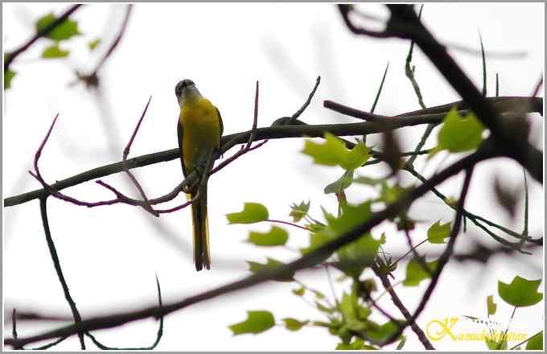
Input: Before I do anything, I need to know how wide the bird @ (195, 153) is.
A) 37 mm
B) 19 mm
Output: A
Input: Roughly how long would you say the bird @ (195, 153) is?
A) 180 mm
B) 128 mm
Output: A
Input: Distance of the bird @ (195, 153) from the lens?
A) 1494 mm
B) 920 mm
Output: B
